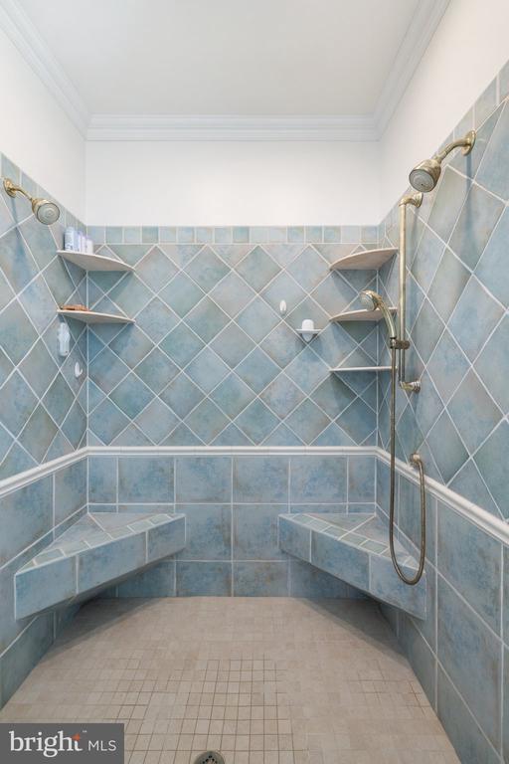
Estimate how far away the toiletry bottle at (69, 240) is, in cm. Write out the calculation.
Opposite edges: (70, 227), (69, 251)
Physical size ≈ 12.7 cm
Apparent size = √((70 − 69)² + (251 − 227)²) = 24 px
Focal length ≈ 390 px
Distance from the camera = focal length × physical size ÷ apparent size = 390 × 12.7 ÷ 24 = 206.4 cm
